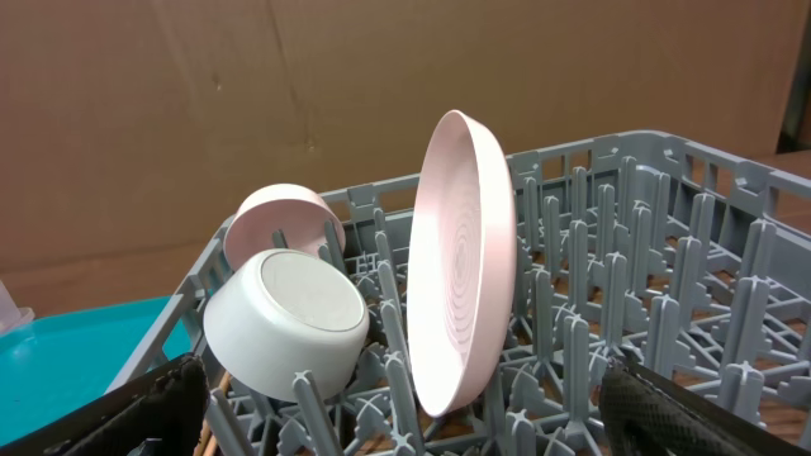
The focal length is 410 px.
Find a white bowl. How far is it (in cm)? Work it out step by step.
Position in the image: (285, 318)
Edges: (215, 293), (358, 356)
Size in the image = sqrt((358 - 215)^2 + (356 - 293)^2) = 156 px
Actual size ≈ 10.7 cm
Distance from the camera = focal length * actual size / size in the image = 410 * 10.7 / 156 = 28.1 cm
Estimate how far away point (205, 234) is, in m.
0.675
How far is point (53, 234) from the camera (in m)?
0.684
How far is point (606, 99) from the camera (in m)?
0.572
